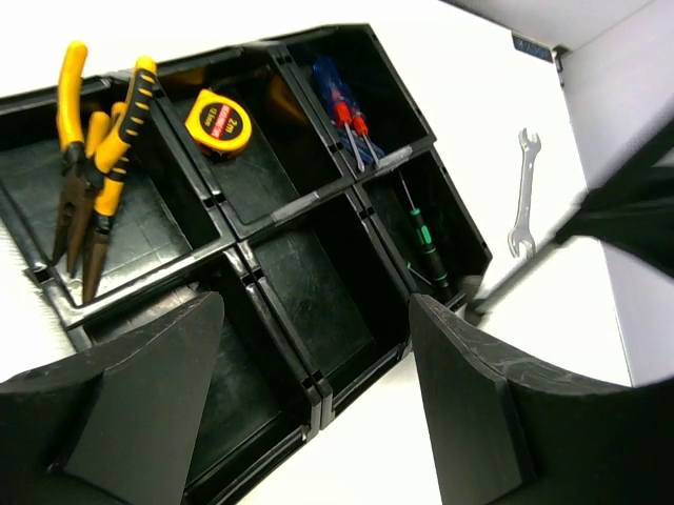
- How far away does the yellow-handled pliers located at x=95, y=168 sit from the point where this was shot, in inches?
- 11.3 inches.
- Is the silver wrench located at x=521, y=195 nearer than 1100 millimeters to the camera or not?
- Yes.
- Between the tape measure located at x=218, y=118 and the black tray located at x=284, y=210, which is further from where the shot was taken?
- The tape measure.
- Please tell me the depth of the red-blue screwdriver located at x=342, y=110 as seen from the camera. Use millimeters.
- 402 millimeters.
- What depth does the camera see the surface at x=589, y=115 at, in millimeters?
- 756 millimeters.
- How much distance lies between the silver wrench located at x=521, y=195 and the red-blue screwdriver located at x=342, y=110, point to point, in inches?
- 13.5 inches.
